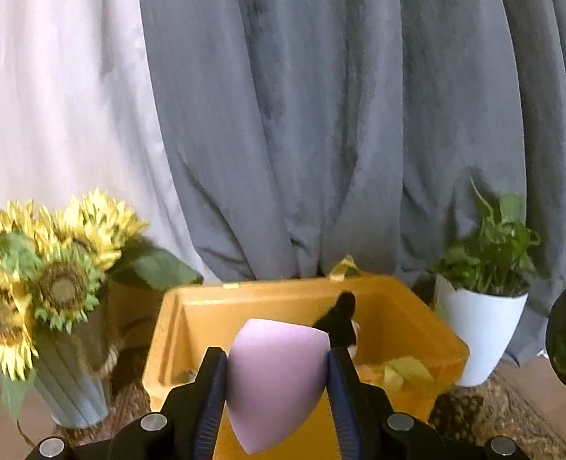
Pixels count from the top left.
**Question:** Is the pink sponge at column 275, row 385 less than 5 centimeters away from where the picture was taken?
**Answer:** No

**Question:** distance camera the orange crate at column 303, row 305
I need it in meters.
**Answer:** Estimated at 0.425 meters.

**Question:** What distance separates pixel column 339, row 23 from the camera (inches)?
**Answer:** It's roughly 17.0 inches from the lens.

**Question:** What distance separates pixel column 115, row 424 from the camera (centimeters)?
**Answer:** Looks like 34.6 centimeters.

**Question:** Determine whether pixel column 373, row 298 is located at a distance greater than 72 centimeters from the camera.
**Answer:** No

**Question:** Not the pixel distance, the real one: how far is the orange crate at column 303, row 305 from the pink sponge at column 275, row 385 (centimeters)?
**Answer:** I get 32.1 centimeters.

